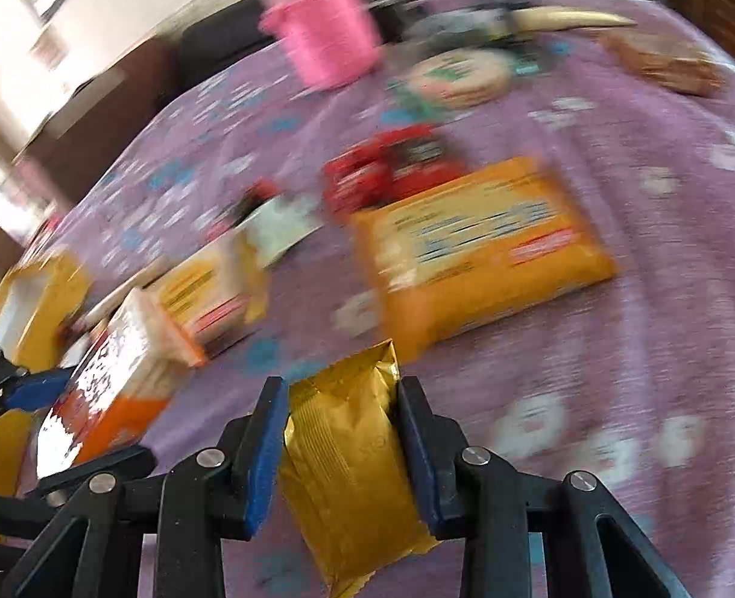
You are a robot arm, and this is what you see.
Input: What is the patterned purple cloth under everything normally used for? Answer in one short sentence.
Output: It is normally used to cover and protect a surface.
Input: Tell me: the round biscuit pack seen at x=457, y=76 or the large orange packet seen at x=481, y=251, which is nearer the camera?
Output: large orange packet
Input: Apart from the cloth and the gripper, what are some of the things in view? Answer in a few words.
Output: Gold packet, yellow-orange packs, white and orange box, red item, round item, pink object
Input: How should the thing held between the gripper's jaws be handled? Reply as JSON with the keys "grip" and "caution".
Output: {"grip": "hold it gently by both sides", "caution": "avoid squeezing hard, as the thin wrapper may crumple or tear"}
Input: Camera distance of the pink-sleeved bottle seen at x=318, y=34, in centimeters? Roughly is fine. Just the number.
Output: 27
